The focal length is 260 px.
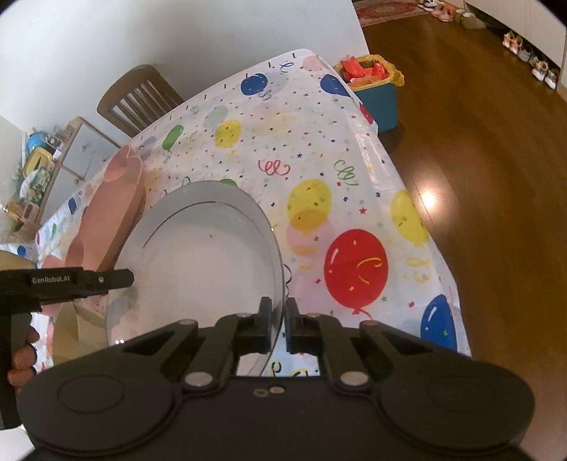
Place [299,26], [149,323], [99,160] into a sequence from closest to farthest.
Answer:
[149,323] → [299,26] → [99,160]

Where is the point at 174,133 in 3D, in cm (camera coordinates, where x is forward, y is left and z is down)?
(35.8, 15.7, -16.4)

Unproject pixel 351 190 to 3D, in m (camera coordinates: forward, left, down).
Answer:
(0.197, -0.057, -0.040)

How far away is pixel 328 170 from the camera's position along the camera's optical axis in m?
0.21

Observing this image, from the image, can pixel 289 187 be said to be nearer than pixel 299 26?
Yes

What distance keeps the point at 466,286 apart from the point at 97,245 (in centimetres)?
103.1

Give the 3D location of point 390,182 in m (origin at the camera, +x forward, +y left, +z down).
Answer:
(0.184, -0.086, -0.045)

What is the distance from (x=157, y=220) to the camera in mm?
226

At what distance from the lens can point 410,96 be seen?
1.10 metres

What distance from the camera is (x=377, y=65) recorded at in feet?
2.83

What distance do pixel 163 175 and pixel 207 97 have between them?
149 mm

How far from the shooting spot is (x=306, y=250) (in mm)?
196

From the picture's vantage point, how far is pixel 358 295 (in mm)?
166

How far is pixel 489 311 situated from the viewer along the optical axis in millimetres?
664

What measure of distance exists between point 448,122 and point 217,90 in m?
1.13

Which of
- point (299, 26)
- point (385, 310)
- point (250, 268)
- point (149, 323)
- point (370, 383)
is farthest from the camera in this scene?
point (299, 26)

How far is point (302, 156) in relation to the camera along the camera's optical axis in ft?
0.76

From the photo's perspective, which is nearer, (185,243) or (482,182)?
(185,243)

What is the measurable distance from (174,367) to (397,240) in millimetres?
155

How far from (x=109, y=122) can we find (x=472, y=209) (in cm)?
166.4

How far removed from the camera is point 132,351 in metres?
0.07

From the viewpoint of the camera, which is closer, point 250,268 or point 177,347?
point 177,347

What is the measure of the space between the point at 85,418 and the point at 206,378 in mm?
31
